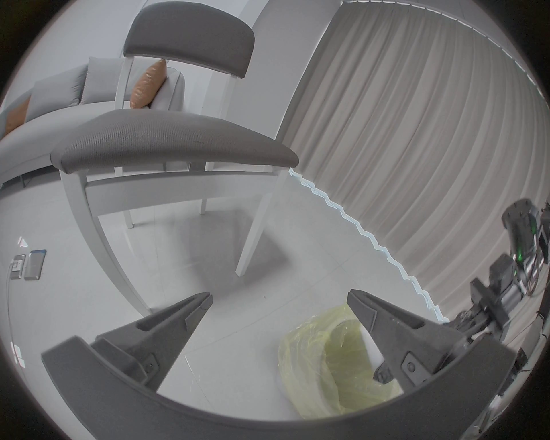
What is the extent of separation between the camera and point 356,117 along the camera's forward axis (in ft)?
3.797

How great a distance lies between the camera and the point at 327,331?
8.99 inches

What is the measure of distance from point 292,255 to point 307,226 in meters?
0.324

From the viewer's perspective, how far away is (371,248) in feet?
3.639

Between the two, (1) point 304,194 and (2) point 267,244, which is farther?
(1) point 304,194

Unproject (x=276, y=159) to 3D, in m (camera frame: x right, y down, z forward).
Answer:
(0.001, -0.101, 0.237)

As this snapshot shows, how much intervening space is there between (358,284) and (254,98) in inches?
80.17

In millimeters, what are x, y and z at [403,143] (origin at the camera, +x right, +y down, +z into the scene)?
(1080, -657, 923)

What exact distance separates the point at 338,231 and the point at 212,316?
996 millimetres

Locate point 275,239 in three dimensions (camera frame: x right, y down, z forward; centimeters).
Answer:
(0.0, 9.7, 75.2)

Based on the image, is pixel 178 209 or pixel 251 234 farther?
pixel 178 209

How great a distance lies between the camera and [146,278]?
1.186 ft

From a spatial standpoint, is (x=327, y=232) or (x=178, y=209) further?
(x=327, y=232)

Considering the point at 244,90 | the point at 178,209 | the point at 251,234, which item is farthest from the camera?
the point at 244,90

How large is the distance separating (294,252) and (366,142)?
3.973ft

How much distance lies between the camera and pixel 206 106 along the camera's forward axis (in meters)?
0.739

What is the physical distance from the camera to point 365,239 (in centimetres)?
120.2

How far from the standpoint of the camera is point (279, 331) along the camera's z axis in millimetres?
410

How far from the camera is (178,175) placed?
0.166 meters

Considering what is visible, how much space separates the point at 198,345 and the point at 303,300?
0.393 meters

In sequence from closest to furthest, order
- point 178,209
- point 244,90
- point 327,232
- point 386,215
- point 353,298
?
point 353,298
point 178,209
point 327,232
point 386,215
point 244,90

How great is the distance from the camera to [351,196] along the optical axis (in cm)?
136.6

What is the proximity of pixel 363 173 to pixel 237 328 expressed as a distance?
1.511m
